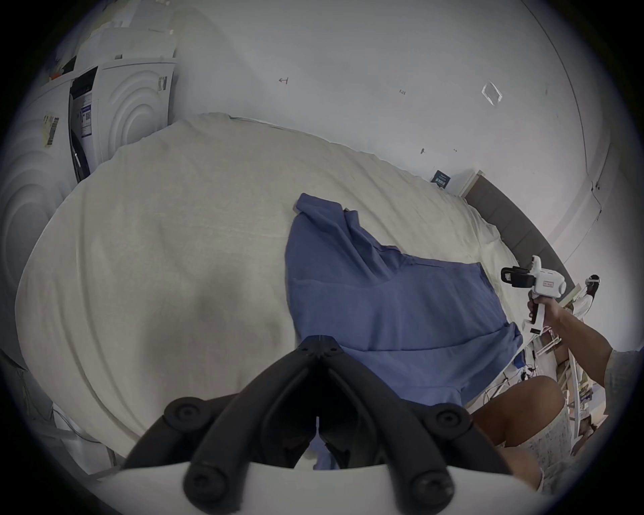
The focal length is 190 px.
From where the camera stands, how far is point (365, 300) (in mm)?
252

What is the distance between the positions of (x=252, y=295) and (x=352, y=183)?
0.429 metres

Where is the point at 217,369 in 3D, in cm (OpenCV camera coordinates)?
(-10.0, 10.7, 14.3)

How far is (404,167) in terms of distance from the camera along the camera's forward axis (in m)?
1.156

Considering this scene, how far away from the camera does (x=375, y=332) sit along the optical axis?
0.224m

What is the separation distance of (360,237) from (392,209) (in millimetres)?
235

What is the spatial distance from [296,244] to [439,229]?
1.683ft

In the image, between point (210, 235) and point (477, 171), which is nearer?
point (210, 235)

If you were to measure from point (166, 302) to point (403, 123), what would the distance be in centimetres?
134.3

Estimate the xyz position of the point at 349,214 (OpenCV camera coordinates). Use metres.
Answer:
(0.052, -0.084, 0.359)

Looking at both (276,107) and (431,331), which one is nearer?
(431,331)

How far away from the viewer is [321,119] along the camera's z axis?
88.4 centimetres

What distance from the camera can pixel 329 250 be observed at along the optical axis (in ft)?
0.942

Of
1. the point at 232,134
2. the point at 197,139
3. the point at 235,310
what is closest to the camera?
the point at 235,310

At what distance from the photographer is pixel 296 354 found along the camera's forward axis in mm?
87

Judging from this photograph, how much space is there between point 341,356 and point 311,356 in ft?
0.049

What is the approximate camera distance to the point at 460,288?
36.6 cm

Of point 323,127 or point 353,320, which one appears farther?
point 323,127

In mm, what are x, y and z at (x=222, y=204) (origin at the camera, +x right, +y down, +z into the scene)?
(-167, -90, 282)

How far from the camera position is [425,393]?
0.583 ft

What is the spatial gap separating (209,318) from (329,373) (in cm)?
15.5

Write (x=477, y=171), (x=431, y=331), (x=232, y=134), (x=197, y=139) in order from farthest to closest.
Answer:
(x=477, y=171) > (x=232, y=134) > (x=197, y=139) > (x=431, y=331)

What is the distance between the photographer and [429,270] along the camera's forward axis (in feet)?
1.173
